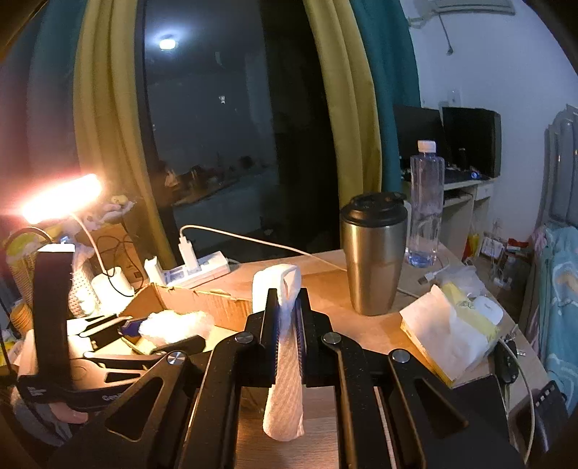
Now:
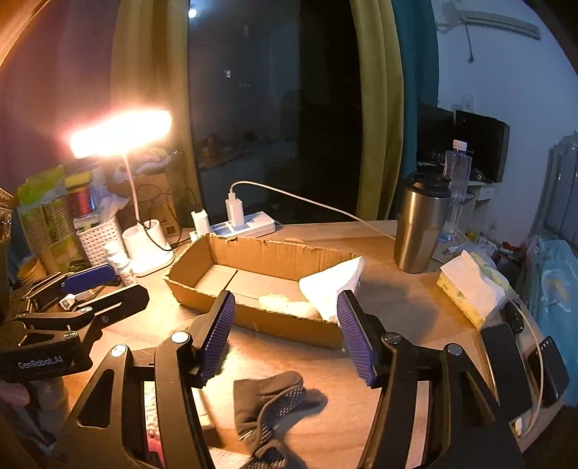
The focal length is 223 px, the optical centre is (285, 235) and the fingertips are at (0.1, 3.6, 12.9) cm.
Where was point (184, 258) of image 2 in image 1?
[129, 307]
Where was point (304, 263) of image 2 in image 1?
[232, 313]
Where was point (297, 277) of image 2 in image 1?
[230, 325]
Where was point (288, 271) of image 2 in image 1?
[221, 319]
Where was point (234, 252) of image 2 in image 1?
[175, 300]
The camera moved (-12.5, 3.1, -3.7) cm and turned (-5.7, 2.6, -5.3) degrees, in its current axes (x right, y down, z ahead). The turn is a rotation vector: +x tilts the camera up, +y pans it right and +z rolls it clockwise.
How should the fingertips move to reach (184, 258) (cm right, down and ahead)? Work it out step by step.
In image 1: (129, 307)
Lens distortion: too large to triangulate
Estimated depth ≈ 33.2 cm
Right of the camera ≈ -16.4 cm
Down from the camera ≈ 3.7 cm
From the fingertips = (right, down, depth) - fingertips = (-16.4, 3.7, 33.2) - (0.1, 3.6, 12.9) = (-16.5, 0.1, 20.3) cm
Would closing now pinch that exact spot? no
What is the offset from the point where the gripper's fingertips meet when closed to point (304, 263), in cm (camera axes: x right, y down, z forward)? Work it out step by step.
In image 1: (232, 313)
Lens distortion: small
With the camera's turn undone = (232, 313) rotated by (5.7, -2.6, 5.3) degrees = (217, 284)
Parallax in x = 217 - 304 = -87 px
Pixels from centre = 217 - 285 = -68 px
Depth = (focal length * move right - pixels from centre * move ahead) / parallax = (223 * (-12.5) - (-68) * (-3.7)) / (-87) = (-2787.5 - 251.6) / (-87) = -3039.1 / (-87) = 34.9 cm
Right of the camera = (x - centre x) * depth / focal length = (304 - 285) * 34.9 / 223 = 3.0 cm
Down from the camera = (y - centre y) * depth / focal length = (263 - 235) * 34.9 / 223 = 4.4 cm
From the fingertips = (right, down, depth) - fingertips = (3.0, 4.4, 34.9) - (0.1, 3.6, 12.9) = (2.9, 0.8, 22.0) cm
Would closing now pinch that exact spot? no
